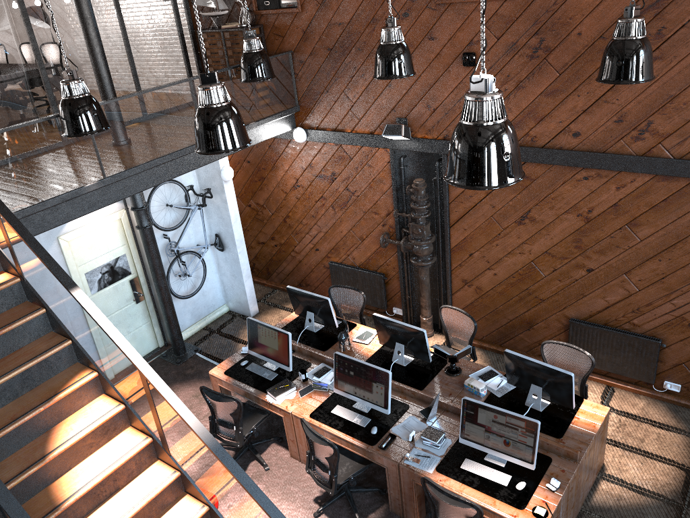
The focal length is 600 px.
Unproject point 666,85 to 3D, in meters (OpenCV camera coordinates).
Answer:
(3.04, -1.64, 5.64)

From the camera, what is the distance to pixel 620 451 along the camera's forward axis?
6.37 m

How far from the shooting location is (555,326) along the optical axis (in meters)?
7.47

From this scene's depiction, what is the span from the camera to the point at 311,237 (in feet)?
30.9

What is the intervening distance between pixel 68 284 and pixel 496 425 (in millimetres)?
3744

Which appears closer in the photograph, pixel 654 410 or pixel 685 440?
pixel 685 440

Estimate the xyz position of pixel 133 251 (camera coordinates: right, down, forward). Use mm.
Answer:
(-2979, -100, 8426)

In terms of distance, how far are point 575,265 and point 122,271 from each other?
19.6ft

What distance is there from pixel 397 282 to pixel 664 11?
4.72 m

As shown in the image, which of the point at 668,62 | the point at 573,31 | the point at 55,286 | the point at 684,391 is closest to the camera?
the point at 55,286

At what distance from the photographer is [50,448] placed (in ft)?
14.3

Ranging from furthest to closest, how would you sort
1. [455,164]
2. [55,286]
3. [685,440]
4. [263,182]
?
[263,182] → [685,440] → [55,286] → [455,164]

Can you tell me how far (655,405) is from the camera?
6.92 m

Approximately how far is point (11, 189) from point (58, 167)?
0.49 metres

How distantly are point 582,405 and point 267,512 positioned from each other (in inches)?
139

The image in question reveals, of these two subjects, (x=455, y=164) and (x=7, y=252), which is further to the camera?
(x=7, y=252)

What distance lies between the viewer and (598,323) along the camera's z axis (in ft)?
23.3

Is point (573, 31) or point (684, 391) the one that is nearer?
point (573, 31)

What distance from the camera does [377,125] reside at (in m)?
7.78

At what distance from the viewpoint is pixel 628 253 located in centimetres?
654

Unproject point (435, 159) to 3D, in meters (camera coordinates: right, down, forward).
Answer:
(1.17, -1.28, 7.72)

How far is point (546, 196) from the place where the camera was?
6827 millimetres

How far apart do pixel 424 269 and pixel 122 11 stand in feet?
17.6
